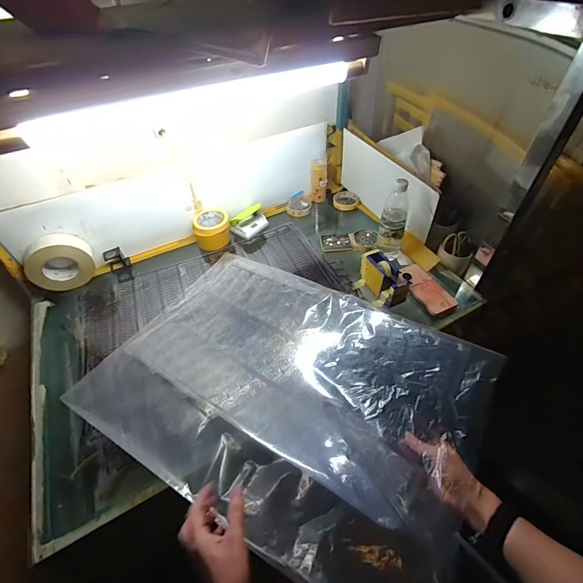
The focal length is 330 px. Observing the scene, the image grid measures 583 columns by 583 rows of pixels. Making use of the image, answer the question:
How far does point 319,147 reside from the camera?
109.2 centimetres

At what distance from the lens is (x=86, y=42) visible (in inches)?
20.20

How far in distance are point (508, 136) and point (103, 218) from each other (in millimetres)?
1017

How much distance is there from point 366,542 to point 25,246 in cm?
96.1

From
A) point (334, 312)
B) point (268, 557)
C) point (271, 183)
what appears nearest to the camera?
point (268, 557)

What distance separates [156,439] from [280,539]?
283mm

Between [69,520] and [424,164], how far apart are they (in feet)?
3.931

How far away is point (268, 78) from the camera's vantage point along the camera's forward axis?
919 millimetres

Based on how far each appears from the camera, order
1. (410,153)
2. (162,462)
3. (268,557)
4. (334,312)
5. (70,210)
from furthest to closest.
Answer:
(410,153) > (70,210) > (334,312) > (162,462) > (268,557)

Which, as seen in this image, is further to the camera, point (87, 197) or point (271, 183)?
point (271, 183)

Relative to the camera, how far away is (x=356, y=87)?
1143mm

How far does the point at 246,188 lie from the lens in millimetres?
1150

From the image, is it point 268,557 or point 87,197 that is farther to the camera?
point 87,197

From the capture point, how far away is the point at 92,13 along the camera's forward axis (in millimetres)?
493

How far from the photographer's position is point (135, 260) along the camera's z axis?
3.243 ft

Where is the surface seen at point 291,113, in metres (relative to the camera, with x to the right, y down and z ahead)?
(0.000, -0.565, 1.028)

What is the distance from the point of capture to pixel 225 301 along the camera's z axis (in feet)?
2.714

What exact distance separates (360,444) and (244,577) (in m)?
0.218

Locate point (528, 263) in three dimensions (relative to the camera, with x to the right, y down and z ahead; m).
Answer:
(0.557, -0.068, 0.761)

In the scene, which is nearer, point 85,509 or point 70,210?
point 85,509

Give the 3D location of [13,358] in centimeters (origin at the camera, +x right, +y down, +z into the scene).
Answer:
(-86.8, 20.7, 105.4)

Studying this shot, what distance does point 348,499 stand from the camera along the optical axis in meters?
0.423

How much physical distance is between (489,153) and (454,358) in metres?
0.577
